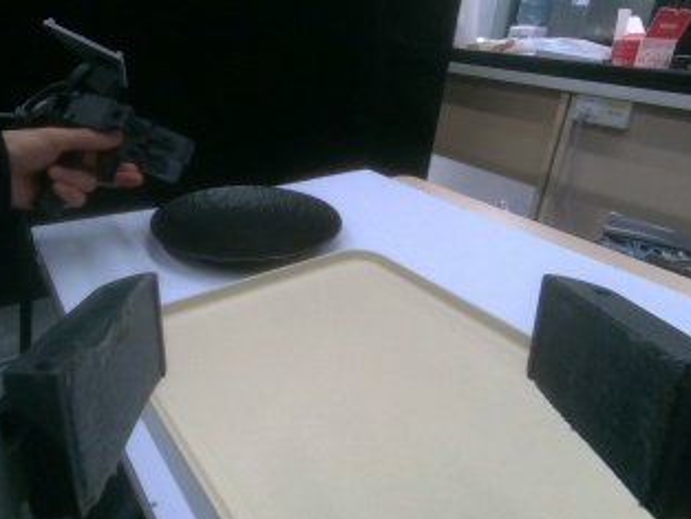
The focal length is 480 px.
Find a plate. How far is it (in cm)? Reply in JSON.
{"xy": [228, 226], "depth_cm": 55.1}
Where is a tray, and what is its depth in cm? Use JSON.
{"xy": [356, 414], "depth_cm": 31.1}
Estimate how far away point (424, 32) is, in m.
1.12
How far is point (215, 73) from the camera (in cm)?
89.9
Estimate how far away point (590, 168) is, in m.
1.38
